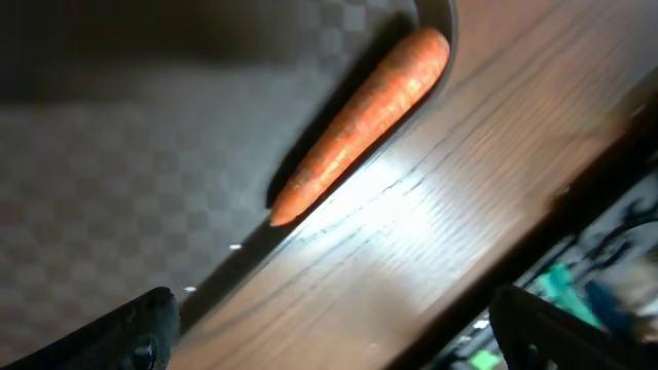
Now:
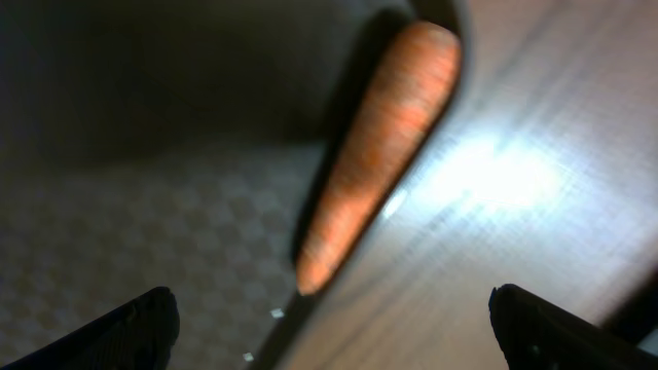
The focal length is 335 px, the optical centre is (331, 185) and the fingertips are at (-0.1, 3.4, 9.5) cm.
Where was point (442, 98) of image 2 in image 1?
[430, 86]
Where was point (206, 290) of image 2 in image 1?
[171, 212]
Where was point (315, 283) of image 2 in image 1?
[291, 215]
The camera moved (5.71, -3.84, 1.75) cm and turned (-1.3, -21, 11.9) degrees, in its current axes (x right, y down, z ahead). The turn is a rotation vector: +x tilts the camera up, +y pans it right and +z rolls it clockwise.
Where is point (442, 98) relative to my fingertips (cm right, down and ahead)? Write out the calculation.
In image 1: (430, 86)
Lens distortion: small
With the camera's turn undone = (430, 86) rotated by (1.3, 21, -11.9) degrees = (557, 21)
Shift in x = 557 - 442 = 115 px
Pixels from centre = 557 - 331 = 226 px
Depth = (focal length * move right - pixels from centre * move ahead) / shift = (335 * 5.71 - 226 * 1.75) / 115 = (1912.85 - 395.5) / 115 = 1517.35 / 115 = 13.2 cm
Right of the camera = (x - centre x) * depth / focal length = (442 - 331) * 13.2 / 335 = 4.4 cm
Down from the camera = (y - centre y) * depth / focal length = (98 - 185) * 13.2 / 335 = -3.4 cm
From the fingertips = (right, down, depth) - fingertips = (4.4, -3.4, 13.2) - (-0.1, 3.4, 9.5) = (4.5, -6.8, 3.7) cm
Between the fingers? no
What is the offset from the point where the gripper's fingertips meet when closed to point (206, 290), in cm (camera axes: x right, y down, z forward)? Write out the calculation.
In image 1: (171, 212)
Lens distortion: small
With the camera's turn undone = (171, 212) rotated by (1.3, 21, -11.9) degrees = (311, 220)
Shift in x = 311 - 206 = 105 px
Pixels from centre = 311 - 331 = -20 px
Depth = (focal length * move right - pixels from centre * move ahead) / shift = (335 * 5.71 - (-20) * 1.75) / 105 = (1912.85 - (-35)) / 105 = 1947.85 / 105 = 18.6 cm
Right of the camera = (x - centre x) * depth / focal length = (206 - 331) * 18.6 / 335 = -6.9 cm
Down from the camera = (y - centre y) * depth / focal length = (290 - 185) * 18.6 / 335 = 5.8 cm
From the fingertips = (right, down, depth) - fingertips = (-6.9, 5.8, 18.6) - (-0.1, 3.4, 9.5) = (-6.8, 2.4, 9.1) cm
Between the fingers? no
